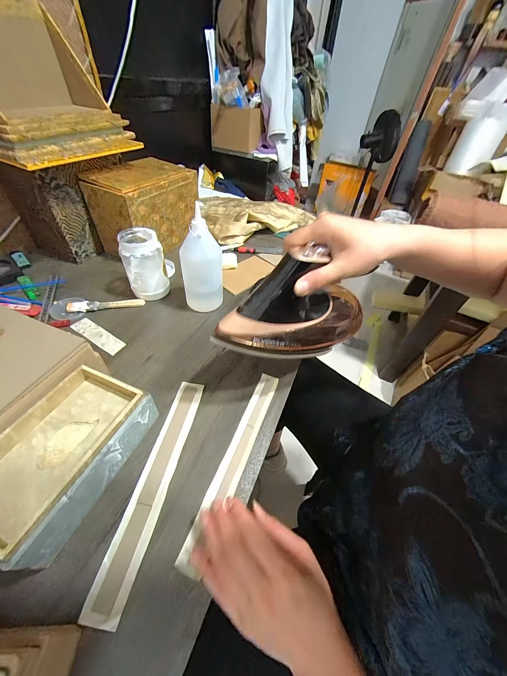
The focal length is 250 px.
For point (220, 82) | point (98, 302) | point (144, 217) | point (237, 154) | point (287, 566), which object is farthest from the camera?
point (237, 154)

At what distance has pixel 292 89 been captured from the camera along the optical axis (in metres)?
1.166

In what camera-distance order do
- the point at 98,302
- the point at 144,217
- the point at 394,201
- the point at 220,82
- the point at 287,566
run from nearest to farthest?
the point at 287,566 < the point at 98,302 < the point at 144,217 < the point at 220,82 < the point at 394,201

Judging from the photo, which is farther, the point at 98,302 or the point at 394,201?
the point at 394,201

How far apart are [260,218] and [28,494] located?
0.749 metres

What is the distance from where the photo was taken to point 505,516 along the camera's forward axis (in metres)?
0.150

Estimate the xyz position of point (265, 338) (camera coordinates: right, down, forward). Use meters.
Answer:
(0.014, 0.000, 0.297)

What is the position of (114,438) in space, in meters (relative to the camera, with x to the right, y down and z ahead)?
(-0.156, 0.113, 0.279)

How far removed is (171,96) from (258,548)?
4.051ft

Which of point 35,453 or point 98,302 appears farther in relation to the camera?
point 98,302

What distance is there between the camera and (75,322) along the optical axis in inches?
18.28

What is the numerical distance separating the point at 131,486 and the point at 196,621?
146mm

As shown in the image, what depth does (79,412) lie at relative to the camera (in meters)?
0.306

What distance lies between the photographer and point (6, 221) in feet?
1.811

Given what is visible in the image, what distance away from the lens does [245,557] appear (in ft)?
0.716

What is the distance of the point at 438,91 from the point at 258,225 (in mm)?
2365

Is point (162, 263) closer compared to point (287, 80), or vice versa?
point (162, 263)

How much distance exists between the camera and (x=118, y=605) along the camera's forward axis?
0.231 m

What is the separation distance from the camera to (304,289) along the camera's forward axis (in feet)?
0.888

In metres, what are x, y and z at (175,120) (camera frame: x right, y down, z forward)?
(-0.296, -0.828, 0.943)

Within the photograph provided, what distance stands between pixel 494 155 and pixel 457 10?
897mm

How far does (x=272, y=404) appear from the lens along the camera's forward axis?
1.261ft

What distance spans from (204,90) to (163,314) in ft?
3.419
